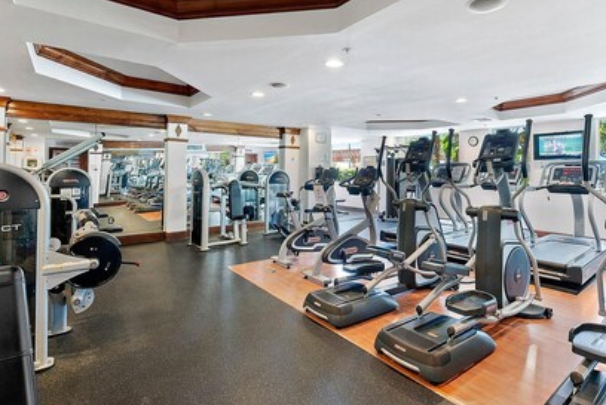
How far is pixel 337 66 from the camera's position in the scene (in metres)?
3.74

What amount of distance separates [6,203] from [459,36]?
12.1 ft

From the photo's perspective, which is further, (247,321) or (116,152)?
(116,152)

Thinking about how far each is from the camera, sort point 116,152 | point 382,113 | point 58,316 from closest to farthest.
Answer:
point 58,316 < point 382,113 < point 116,152

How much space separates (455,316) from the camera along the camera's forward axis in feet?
11.1

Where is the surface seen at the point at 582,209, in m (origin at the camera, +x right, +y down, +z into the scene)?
(4.88, 0.11, 5.92)

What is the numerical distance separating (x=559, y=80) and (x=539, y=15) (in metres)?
2.41

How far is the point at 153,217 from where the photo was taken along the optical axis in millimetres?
10539

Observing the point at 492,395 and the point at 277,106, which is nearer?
the point at 492,395

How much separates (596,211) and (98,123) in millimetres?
9549

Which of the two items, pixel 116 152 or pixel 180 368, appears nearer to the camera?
pixel 180 368

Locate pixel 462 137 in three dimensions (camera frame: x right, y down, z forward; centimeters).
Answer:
(428, -177, 914)

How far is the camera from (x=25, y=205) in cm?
270

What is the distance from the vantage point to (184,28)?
2.97 metres

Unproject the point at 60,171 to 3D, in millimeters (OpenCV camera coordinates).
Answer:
(-3116, -437, 4828)

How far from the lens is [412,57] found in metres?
3.42

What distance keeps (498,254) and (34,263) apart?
381 cm

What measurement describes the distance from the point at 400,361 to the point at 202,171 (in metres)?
5.09

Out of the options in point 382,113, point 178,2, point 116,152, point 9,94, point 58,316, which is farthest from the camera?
point 116,152

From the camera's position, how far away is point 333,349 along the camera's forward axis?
10.2 feet

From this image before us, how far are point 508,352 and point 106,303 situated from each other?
13.5ft

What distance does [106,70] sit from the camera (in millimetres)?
5025

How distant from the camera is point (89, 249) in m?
3.30
